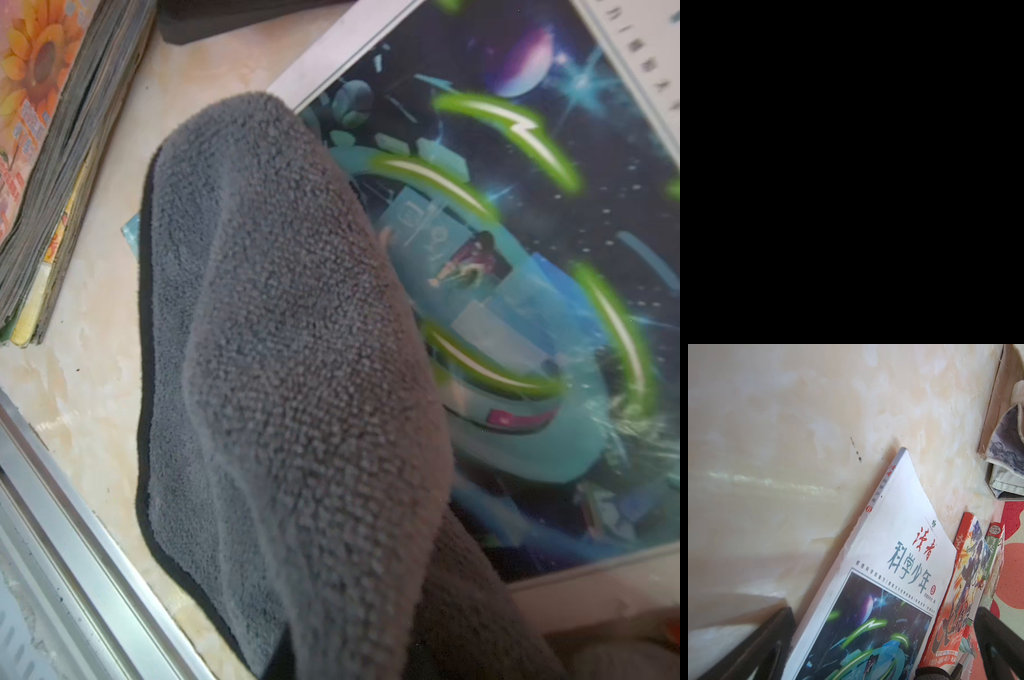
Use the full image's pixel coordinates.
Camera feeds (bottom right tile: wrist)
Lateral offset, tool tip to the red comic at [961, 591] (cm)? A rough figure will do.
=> 12 centimetres to the right
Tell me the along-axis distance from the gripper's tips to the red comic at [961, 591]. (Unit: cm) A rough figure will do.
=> 14 centimetres
